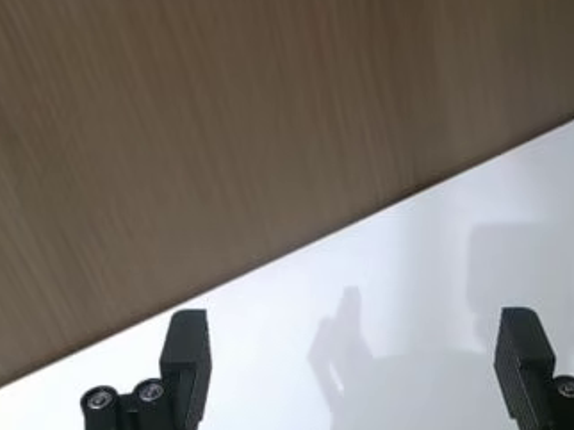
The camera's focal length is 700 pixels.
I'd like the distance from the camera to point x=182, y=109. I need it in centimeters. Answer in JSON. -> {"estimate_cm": 36.9}
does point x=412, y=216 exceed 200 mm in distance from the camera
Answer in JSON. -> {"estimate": true}
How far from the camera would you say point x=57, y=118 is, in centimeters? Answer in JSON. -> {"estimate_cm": 34.5}
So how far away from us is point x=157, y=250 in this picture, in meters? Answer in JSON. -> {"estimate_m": 0.397}
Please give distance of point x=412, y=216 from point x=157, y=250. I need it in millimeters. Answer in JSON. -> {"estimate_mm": 154}
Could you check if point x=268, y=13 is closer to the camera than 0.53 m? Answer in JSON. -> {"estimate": true}
